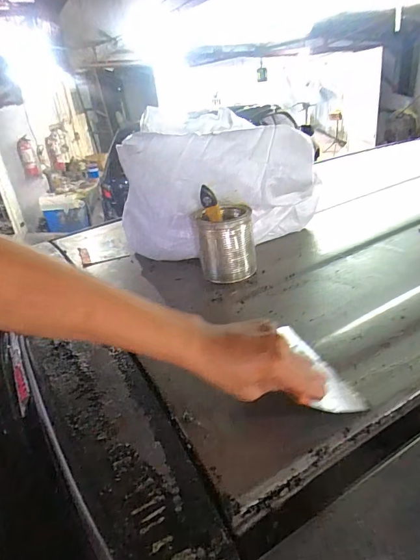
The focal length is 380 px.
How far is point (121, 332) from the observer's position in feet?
1.14

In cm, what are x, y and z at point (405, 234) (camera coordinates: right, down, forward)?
(37.4, -8.8, 72.1)

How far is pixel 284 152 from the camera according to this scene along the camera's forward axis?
615mm

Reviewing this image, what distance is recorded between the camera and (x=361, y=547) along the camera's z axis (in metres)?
0.30

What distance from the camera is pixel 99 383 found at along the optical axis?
0.47 metres

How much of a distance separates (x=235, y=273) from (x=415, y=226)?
38.9 cm

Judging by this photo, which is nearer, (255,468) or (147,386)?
(255,468)

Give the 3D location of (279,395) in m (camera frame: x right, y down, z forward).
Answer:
(0.077, 0.128, 0.416)

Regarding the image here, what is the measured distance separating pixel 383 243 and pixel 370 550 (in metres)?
0.52

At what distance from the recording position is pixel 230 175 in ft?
2.05

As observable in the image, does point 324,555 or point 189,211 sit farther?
point 189,211

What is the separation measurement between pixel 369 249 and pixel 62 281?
0.55 metres

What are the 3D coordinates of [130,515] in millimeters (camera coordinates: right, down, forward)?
(-70, 206, 329)

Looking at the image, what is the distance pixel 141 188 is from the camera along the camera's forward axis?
0.69 metres

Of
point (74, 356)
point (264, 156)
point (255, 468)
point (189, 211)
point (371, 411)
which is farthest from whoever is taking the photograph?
point (189, 211)

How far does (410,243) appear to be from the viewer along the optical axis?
2.274 ft

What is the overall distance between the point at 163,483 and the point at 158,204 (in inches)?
18.60

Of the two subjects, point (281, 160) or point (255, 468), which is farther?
point (281, 160)

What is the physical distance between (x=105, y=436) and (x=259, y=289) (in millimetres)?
327

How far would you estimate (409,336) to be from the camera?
1.588 feet

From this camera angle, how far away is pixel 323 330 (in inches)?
20.16

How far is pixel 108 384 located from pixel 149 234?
330mm

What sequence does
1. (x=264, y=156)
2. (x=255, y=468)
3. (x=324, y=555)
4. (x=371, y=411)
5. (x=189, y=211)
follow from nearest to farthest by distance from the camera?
1. (x=324, y=555)
2. (x=255, y=468)
3. (x=371, y=411)
4. (x=264, y=156)
5. (x=189, y=211)
